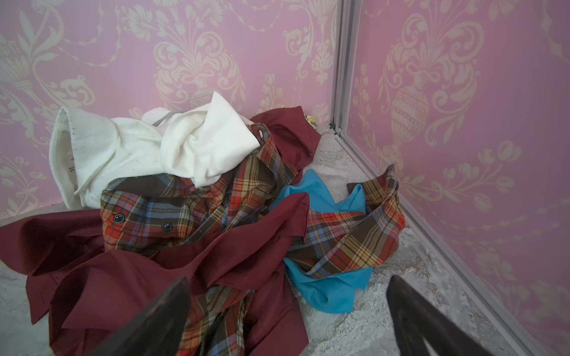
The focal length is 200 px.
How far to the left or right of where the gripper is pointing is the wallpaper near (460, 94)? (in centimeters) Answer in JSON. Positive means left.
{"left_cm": -23.8}
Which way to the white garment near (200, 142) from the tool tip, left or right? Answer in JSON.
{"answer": "left"}
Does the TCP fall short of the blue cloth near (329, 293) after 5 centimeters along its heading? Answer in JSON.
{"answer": true}
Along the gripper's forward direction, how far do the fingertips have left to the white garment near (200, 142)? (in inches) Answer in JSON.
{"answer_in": 7.4}
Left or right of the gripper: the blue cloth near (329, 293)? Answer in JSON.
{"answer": "right"}
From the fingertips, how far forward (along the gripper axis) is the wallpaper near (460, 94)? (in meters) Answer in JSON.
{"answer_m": 0.222}
